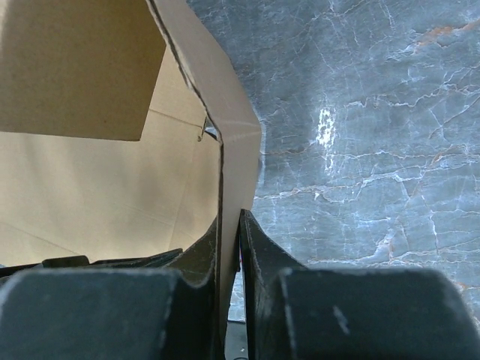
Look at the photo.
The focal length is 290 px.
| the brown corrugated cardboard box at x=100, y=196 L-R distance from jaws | Left by 13 cm |
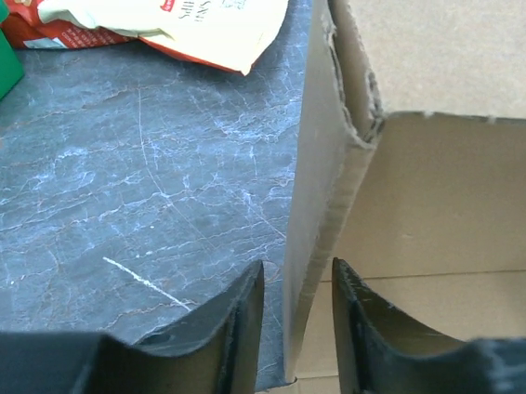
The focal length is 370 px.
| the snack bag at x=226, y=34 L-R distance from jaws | Left by 6 cm |
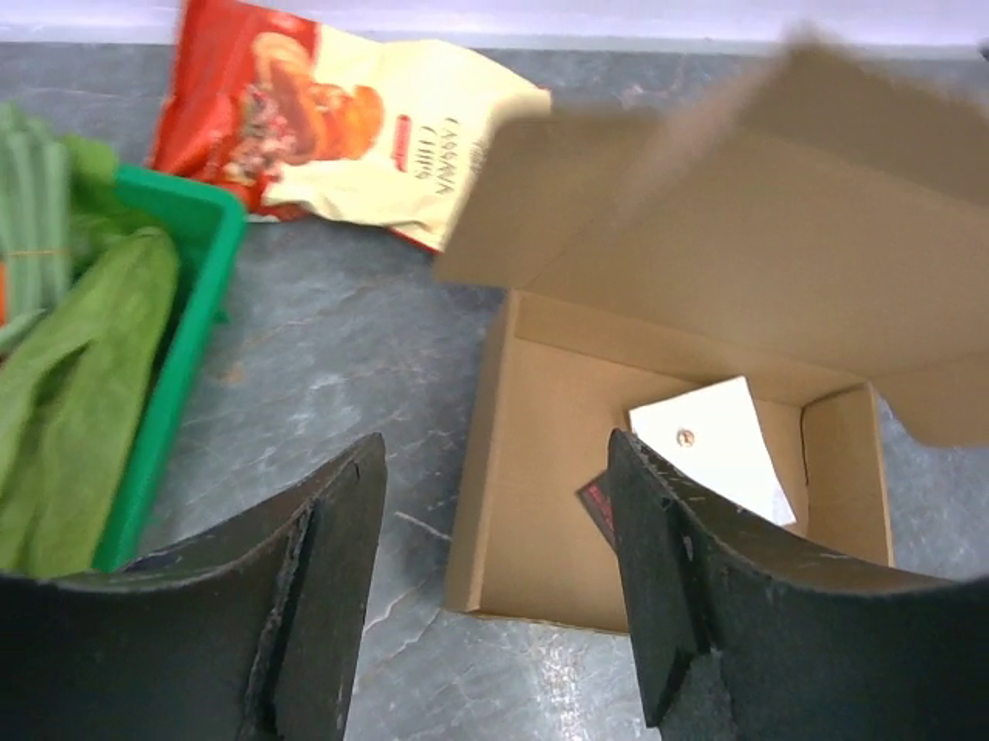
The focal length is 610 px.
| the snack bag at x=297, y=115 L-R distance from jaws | Left by 13 cm |
